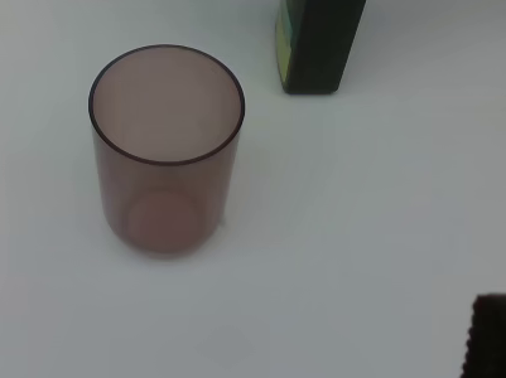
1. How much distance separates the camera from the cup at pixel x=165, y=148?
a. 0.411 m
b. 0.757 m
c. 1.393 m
a
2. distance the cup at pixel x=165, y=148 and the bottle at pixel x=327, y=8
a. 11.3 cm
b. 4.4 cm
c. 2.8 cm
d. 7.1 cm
a
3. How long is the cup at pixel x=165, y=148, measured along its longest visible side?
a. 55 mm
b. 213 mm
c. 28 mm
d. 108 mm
d
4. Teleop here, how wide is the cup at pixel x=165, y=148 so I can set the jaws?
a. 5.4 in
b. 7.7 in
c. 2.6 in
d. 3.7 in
c
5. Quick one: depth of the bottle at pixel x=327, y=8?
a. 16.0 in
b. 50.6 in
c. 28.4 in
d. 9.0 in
a
